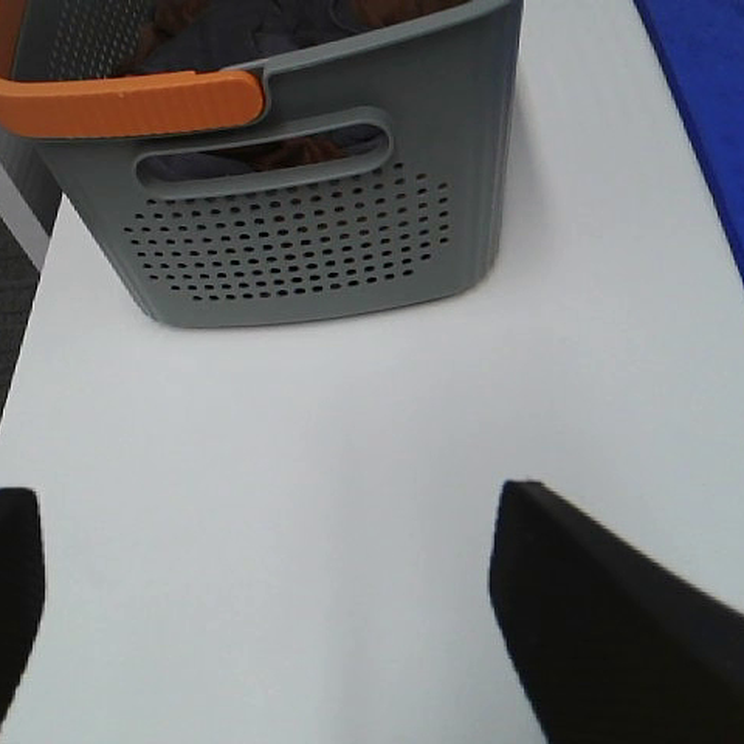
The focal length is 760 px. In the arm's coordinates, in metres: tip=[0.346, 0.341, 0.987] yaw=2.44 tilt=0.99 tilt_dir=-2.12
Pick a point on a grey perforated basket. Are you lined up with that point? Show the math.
Grey perforated basket: pixel (389, 225)
Going straight down, the gripper lands: below the image
Error right in the image ≈ 0.028 m
Error up in the image ≈ 0.232 m
Image right, in the arm's axes = (cos(yaw), sin(yaw)) = (cos(2.44), sin(2.44)) = (-0.764, 0.645)
Image up, in the arm's axes = (-sin(yaw), cos(yaw)) = (-0.645, -0.764)
Move = error right · image right + error up · image up = 0.028 · (-0.764, 0.645) + 0.232 · (-0.645, -0.764) = (-0.171, -0.159) m
Target = tip + move = (0.346, 0.341) + (-0.171, -0.159) = (0.175, 0.182) m
Length of the move = √((-0.171)² + (-0.159)²) = 0.233 m
Lined up (within 0.02 m)? 0.233 ≥ 0.02, so no
